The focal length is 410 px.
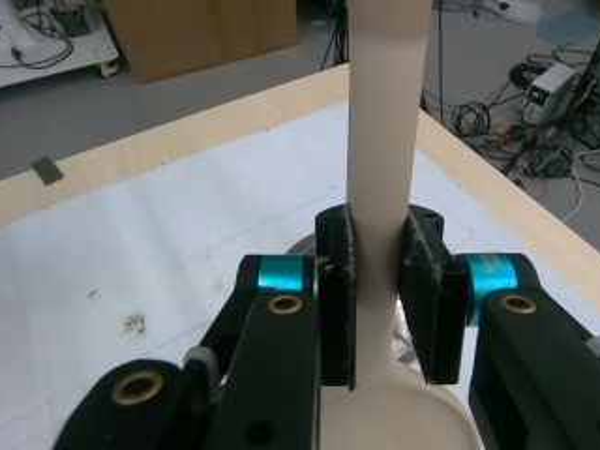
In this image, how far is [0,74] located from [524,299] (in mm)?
2102

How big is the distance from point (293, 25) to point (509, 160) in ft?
3.829

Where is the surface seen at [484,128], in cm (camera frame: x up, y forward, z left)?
(36.4, 147.9, -69.7)

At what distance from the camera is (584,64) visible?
69.70 inches

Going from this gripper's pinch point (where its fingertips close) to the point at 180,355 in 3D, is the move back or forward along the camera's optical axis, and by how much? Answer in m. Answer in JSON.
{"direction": "forward", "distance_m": 0.212}

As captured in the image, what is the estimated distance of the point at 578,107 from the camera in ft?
4.498

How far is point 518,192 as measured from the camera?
0.424 m

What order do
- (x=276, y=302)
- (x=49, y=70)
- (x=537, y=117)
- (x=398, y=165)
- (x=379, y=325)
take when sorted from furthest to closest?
1. (x=49, y=70)
2. (x=537, y=117)
3. (x=379, y=325)
4. (x=398, y=165)
5. (x=276, y=302)

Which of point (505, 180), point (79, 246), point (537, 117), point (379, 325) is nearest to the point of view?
point (379, 325)

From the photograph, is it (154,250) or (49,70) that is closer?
(154,250)

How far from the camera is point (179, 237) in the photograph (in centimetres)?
40.0

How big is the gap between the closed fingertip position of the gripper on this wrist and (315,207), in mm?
305

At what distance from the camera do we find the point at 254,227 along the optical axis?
0.403 m

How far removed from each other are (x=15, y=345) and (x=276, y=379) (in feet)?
1.211

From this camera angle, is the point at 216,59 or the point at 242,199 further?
the point at 216,59

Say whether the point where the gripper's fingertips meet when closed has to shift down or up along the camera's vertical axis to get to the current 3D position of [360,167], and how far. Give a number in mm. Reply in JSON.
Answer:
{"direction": "up", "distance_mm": 22}

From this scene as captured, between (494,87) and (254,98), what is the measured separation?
1499 millimetres

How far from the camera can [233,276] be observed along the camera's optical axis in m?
0.368

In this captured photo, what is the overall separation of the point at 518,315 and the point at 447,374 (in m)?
0.025

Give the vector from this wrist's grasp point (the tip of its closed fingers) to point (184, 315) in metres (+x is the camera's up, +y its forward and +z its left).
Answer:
(-0.067, 0.235, 0.113)

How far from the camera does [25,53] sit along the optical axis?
1.777 m

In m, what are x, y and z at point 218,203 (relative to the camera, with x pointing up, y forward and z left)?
(0.022, 0.426, 0.083)

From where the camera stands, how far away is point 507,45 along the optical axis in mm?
1905

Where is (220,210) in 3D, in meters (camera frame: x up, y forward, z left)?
(0.014, 0.419, 0.079)

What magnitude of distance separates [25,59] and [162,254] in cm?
182.4

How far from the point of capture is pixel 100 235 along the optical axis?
0.409m

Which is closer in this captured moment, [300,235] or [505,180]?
[300,235]
